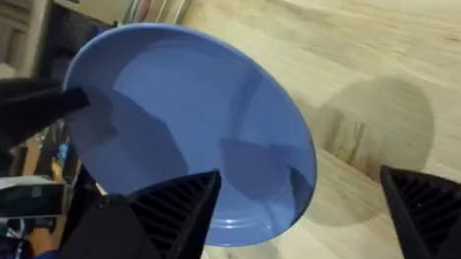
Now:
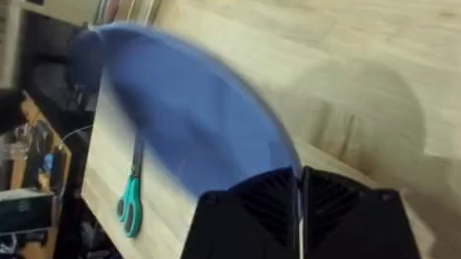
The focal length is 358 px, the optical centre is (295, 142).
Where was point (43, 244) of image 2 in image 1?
[51, 231]
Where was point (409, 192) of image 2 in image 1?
hidden
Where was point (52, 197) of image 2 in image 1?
[64, 186]
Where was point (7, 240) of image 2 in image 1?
[15, 225]
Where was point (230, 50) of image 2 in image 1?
[252, 57]
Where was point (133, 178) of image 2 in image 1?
hidden
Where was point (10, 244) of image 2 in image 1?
[17, 229]
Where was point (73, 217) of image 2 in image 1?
[83, 207]
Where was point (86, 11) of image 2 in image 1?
[117, 11]
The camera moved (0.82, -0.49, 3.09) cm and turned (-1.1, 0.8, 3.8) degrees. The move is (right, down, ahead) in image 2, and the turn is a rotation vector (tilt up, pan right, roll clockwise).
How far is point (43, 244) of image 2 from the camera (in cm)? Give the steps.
Match in image 1: (51, 231)
Lens distortion: small
Corrected for the turn = (51, 231) rotated by (1.1, -0.8, -3.8) degrees = (51, 241)
Disparity in x = 51 - 43 = 8 px, too small to triangulate
Depth by eye ≈ 139.5 cm
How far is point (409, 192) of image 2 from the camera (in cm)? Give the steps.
Match in image 1: hidden, so can't triangulate
Depth by eye ≈ 29.7 cm
